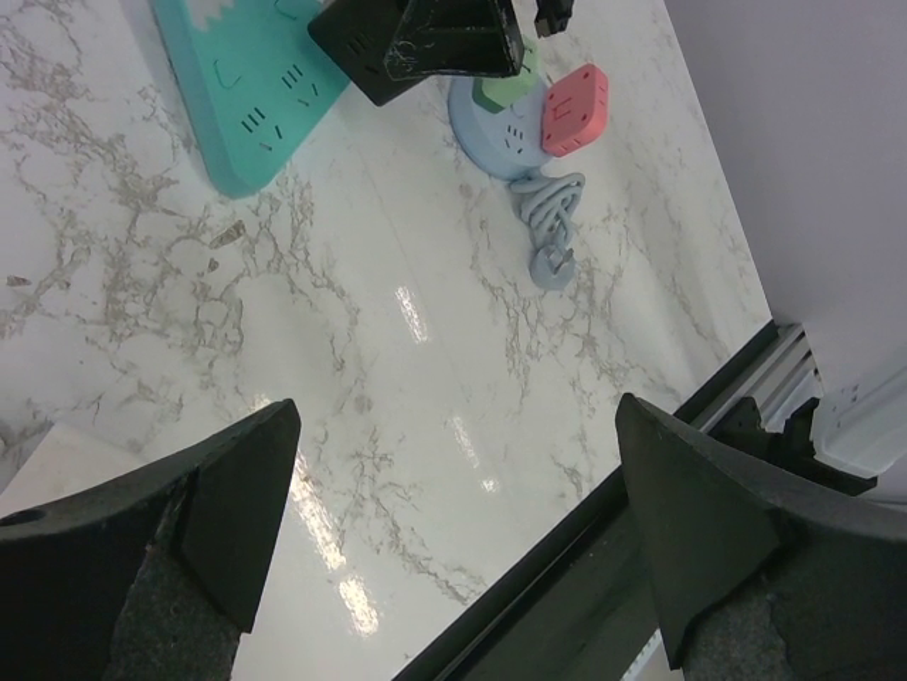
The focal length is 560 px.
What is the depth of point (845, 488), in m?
0.483
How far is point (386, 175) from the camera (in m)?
0.407
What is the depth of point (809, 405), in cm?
52.5
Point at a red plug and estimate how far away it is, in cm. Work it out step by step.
Pixel: (574, 119)
Endpoints: (573, 150), (577, 69)
Size in the image = √((577 - 573)² + (150 - 69)²) = 81 px
Physical size ≈ 6.8 cm
Distance = focal length · physical size / size in the image = 560 · 6.8 / 81 = 47.0 cm
